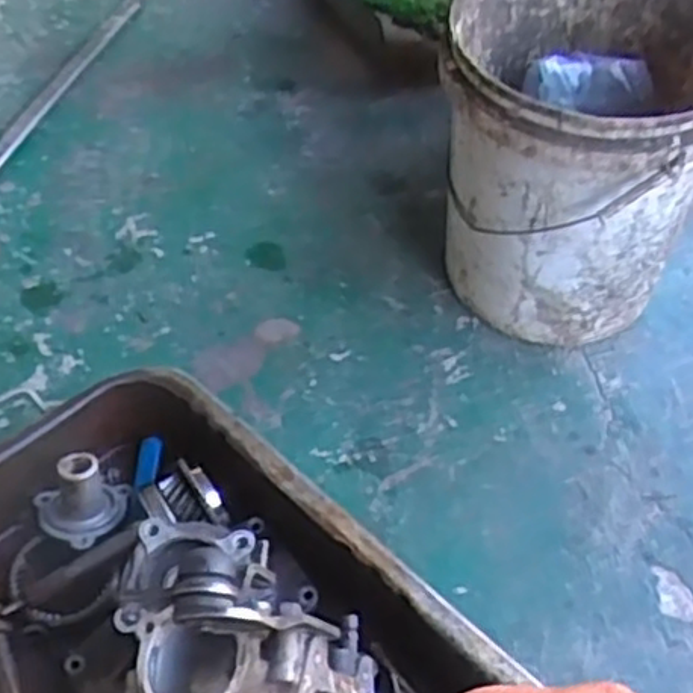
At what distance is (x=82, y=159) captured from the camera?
1162 mm

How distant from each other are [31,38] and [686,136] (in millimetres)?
981

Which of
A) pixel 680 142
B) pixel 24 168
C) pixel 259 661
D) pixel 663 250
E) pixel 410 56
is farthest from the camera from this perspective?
pixel 410 56

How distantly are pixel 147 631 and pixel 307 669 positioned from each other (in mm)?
102

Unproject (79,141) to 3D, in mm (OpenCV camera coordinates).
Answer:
(-340, -262, 1182)

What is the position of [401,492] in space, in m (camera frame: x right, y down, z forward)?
(0.054, 0.142, 0.867)

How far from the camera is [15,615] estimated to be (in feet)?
2.510

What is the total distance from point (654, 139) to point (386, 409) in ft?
1.235

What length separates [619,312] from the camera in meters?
0.955

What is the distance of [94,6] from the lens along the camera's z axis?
1378 millimetres

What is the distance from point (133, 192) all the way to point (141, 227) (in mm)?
63

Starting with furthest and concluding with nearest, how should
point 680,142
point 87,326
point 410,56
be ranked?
point 410,56
point 87,326
point 680,142

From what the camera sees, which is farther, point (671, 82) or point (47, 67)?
point (47, 67)

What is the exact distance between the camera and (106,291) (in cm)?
103.2

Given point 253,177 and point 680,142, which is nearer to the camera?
point 680,142

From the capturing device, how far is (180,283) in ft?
3.426

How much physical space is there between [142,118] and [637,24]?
25.27 inches

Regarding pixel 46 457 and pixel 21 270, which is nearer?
pixel 46 457

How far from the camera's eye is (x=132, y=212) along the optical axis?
1.110 m

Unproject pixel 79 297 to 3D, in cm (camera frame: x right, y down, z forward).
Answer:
(-29.6, -5.4, 102.4)

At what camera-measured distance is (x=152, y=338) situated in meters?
0.996

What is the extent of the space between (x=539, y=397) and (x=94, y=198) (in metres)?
0.588

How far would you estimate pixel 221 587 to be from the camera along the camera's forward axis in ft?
1.606
